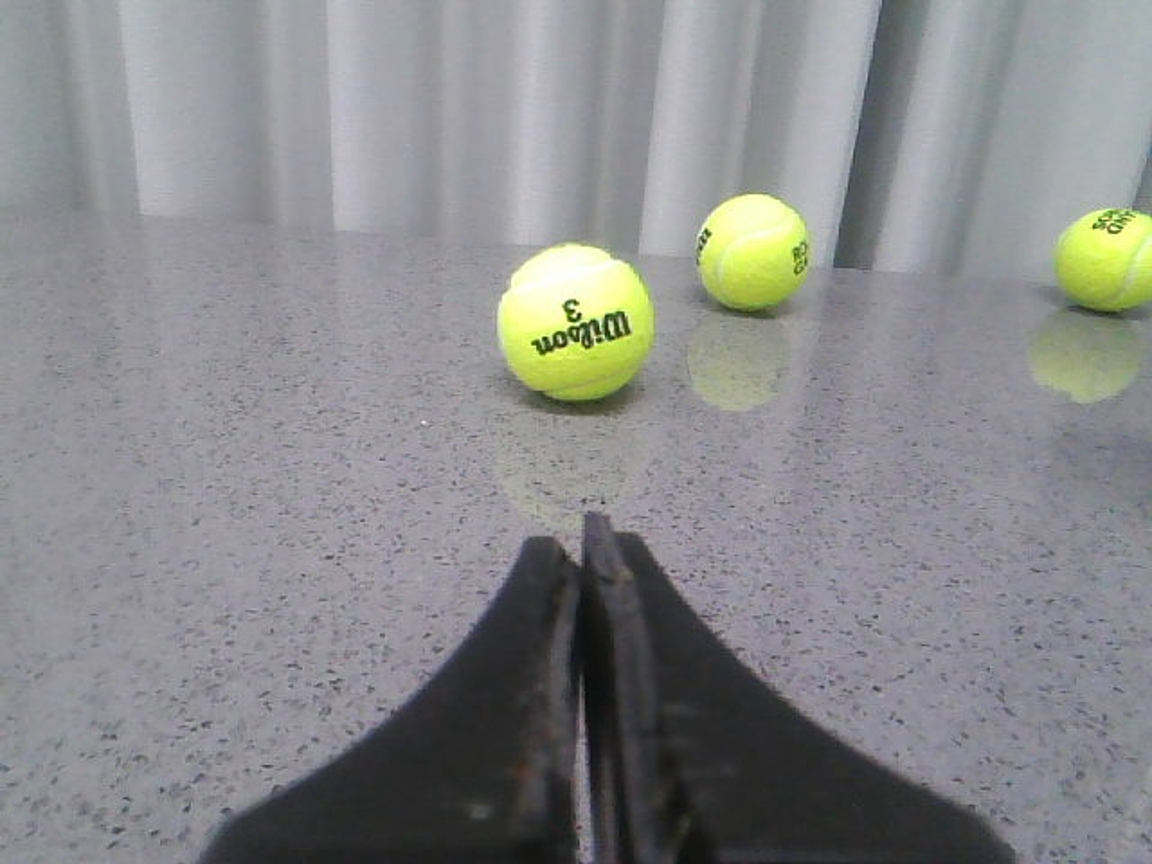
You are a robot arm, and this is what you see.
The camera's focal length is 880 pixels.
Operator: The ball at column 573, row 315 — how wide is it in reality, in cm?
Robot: Just about 6.6 cm.
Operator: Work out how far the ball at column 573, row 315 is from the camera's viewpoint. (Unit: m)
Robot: Depth: 0.364 m.
